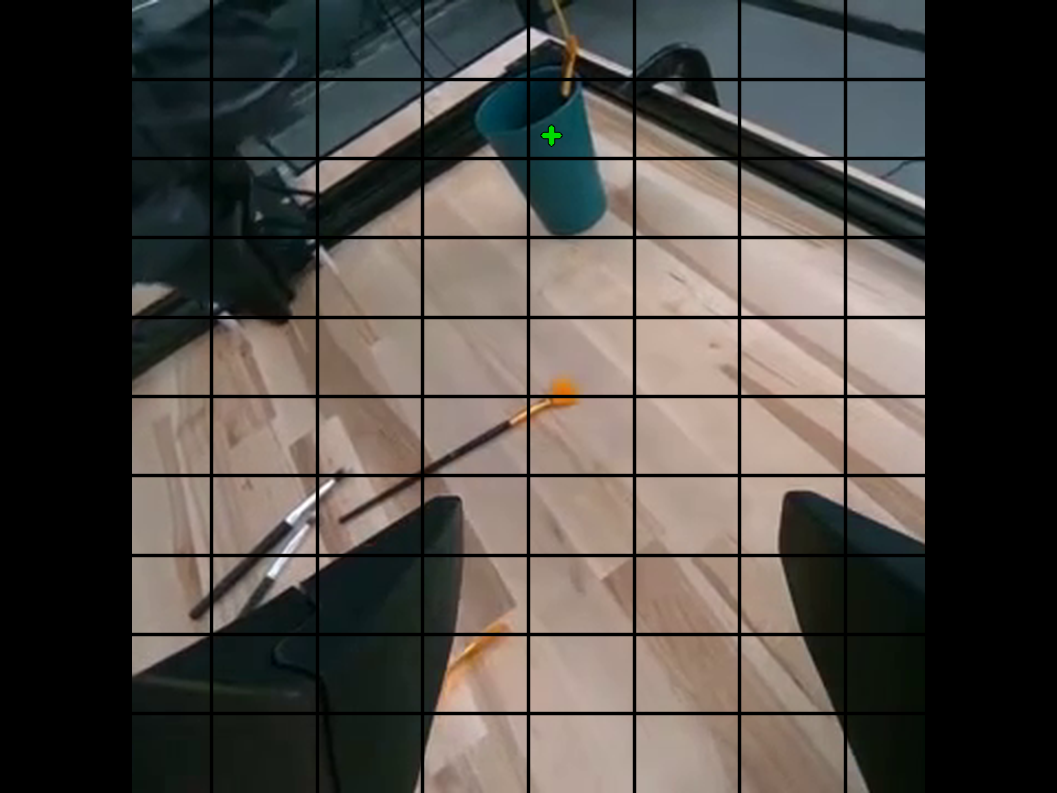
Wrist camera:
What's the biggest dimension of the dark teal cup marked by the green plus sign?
4.9 inches
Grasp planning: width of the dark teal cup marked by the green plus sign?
2.6 inches
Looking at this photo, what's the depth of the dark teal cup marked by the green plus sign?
19.7 inches
